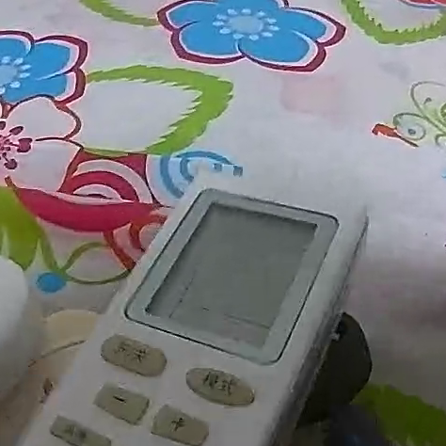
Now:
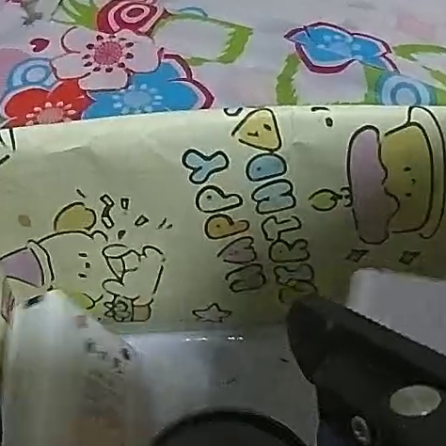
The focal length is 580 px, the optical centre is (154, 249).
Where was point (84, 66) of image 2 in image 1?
out of view
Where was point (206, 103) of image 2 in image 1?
out of view
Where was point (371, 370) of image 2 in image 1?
on the gripper
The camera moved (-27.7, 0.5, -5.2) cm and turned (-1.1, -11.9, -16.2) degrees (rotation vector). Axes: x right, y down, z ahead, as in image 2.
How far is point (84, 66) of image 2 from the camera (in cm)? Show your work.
Same point in image 1: out of view, so can't triangulate
Estimated depth ≈ 33.7 cm
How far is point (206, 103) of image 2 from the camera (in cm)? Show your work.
Same point in image 1: out of view, so can't triangulate
Estimated depth ≈ 30.5 cm
